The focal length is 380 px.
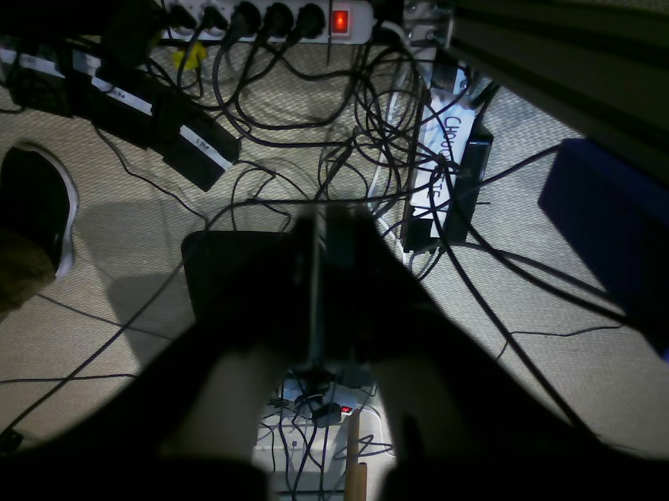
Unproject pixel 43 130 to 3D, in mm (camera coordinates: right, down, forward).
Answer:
(-440, -182, 570)

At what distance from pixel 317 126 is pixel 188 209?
256 millimetres

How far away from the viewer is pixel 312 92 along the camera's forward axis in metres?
0.519

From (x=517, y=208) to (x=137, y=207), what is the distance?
0.639 metres

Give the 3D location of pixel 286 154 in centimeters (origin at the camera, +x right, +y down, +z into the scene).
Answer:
(-7.3, -14.4, 57.1)

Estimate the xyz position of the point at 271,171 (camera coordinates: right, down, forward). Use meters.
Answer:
(-0.098, -0.122, 0.588)

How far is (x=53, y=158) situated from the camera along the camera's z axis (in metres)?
0.586

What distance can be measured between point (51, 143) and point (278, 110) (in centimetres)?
35.9

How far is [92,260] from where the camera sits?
0.700 metres

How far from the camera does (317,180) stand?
0.590 meters

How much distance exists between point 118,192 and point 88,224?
3.79 inches

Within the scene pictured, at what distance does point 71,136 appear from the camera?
0.573 metres

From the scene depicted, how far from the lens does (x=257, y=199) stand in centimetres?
61.4

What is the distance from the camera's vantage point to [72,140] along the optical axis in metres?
0.576

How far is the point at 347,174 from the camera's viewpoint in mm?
579

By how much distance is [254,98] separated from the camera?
530 mm
